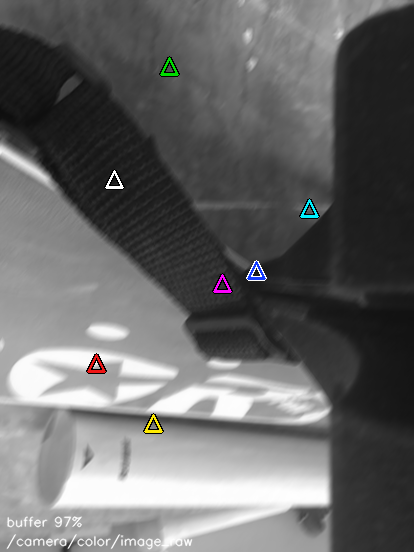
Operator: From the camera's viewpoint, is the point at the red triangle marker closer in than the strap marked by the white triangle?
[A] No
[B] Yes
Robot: A
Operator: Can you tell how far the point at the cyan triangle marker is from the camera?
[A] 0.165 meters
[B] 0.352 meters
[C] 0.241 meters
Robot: C
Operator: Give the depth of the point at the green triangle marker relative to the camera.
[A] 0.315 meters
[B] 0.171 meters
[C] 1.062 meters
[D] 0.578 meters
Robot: B
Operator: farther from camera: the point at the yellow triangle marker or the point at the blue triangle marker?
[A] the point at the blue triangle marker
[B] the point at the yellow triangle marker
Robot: B
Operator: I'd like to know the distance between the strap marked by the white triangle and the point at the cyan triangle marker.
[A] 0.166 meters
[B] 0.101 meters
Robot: A
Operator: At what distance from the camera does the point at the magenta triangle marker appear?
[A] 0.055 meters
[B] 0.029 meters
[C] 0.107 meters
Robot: C
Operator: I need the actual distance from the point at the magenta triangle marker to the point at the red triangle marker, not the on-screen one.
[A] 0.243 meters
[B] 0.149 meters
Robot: B
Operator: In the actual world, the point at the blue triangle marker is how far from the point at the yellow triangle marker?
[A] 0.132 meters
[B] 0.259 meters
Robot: B
